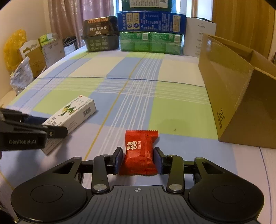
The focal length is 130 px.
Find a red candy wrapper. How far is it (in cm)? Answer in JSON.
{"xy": [139, 151], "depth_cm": 13.4}
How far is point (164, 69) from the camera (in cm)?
37.1
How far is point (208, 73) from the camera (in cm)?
27.4
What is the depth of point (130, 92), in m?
0.283
